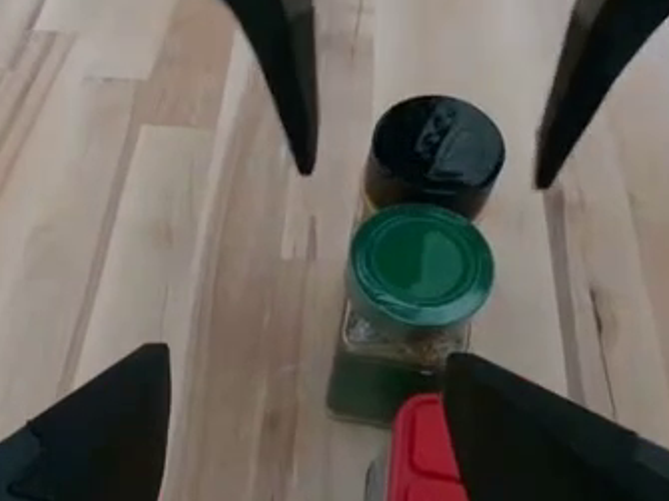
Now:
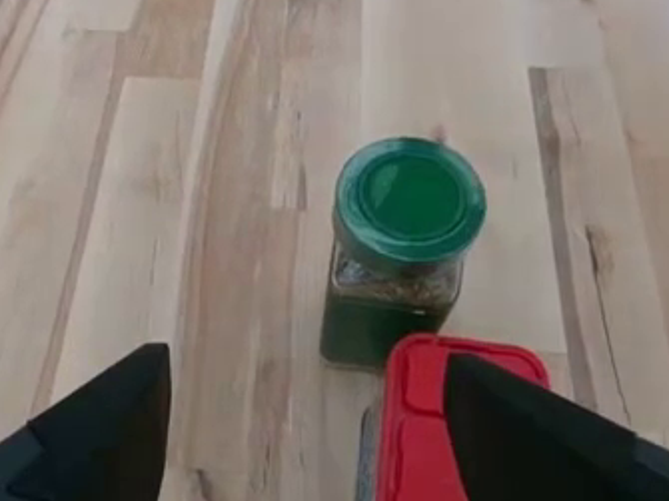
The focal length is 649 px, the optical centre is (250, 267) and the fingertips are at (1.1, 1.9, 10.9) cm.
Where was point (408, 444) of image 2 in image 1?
out of view
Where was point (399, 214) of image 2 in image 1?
[411, 278]
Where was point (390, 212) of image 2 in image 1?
[402, 275]
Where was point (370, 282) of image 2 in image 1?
[380, 341]
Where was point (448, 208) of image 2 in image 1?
[459, 274]
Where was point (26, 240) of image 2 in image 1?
[40, 282]
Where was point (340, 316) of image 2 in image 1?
[348, 371]
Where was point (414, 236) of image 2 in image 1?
[425, 300]
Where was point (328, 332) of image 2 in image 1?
[335, 385]
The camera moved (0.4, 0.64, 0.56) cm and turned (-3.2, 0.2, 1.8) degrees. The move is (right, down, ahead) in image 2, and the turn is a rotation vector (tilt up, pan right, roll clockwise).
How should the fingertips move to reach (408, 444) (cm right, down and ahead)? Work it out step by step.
Same point in image 1: out of view, so can't triangulate
Estimated depth: about 18.6 cm
Right of the camera = (x - centre x) * depth / focal length = (408 - 250) * 18.6 / 649 = 4.5 cm
Down from the camera = (y - centre y) * depth / focal length = (444 - 267) * 18.6 / 649 = 5.1 cm
From the fingertips = (right, down, depth) - fingertips = (4.5, 5.1, 18.6) - (1.1, 1.9, 10.9) = (3.4, 3.2, 7.7) cm
Would the fingertips close on that exact spot? no
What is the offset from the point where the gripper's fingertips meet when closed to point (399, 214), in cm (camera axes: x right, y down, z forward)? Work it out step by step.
Same point in image 1: (411, 278)
Lens distortion: small
Without the rotation = (411, 278) rotated by (3.2, -0.2, -1.8) degrees = (408, 237)
Shift in y = 237 - 214 = 23 px
Pixels from centre = 237 - 267 = -30 px
Depth = (focal length * move down - pixels from centre * move ahead) / shift = (649 * 0.64 - (-30) * 0.56) / 23 = (415.36 - (-16.8)) / 23 = 432.16 / 23 = 18.8 cm
Right of the camera = (x - centre x) * depth / focal length = (399 - 250) * 18.8 / 649 = 4.3 cm
Down from the camera = (y - centre y) * depth / focal length = (214 - 267) * 18.8 / 649 = -1.5 cm
From the fingertips = (right, down, depth) - fingertips = (4.3, -1.5, 18.8) - (1.1, 1.9, 10.9) = (3.2, -3.4, 7.9) cm
Would the fingertips close on that exact spot? no
